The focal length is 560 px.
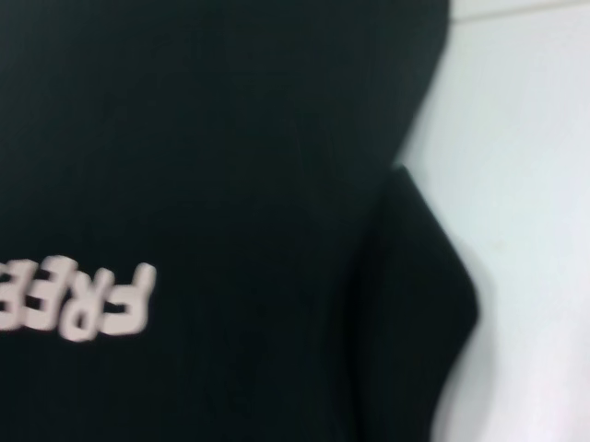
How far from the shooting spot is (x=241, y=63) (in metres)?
0.412

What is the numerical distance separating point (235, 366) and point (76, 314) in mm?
135

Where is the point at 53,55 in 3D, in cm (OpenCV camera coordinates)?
(-23.4, -15.8, 53.2)

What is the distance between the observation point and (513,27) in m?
0.321

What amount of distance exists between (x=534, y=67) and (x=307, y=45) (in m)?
0.153

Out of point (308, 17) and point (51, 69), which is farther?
point (51, 69)

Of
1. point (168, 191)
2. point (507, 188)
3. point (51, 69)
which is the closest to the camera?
point (507, 188)

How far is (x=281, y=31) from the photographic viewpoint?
15.98 inches

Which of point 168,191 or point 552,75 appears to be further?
point 168,191

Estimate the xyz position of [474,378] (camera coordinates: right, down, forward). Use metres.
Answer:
(0.079, 0.071, 0.257)

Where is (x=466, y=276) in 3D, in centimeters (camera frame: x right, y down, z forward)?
(8.1, 2.7, 27.6)

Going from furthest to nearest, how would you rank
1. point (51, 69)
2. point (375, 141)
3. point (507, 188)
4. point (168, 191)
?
point (51, 69) > point (168, 191) > point (375, 141) > point (507, 188)

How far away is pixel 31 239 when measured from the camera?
1.423 ft

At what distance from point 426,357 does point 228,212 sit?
15.7 centimetres

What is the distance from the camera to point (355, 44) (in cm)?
36.9

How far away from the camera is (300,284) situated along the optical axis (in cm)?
31.3

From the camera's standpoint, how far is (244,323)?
0.319 metres

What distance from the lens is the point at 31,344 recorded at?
387mm

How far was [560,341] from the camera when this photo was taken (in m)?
0.248

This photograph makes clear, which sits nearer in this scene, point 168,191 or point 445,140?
point 445,140

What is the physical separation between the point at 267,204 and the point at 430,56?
0.133 m

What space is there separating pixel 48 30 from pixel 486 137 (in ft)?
1.490

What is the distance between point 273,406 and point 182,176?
0.577ft
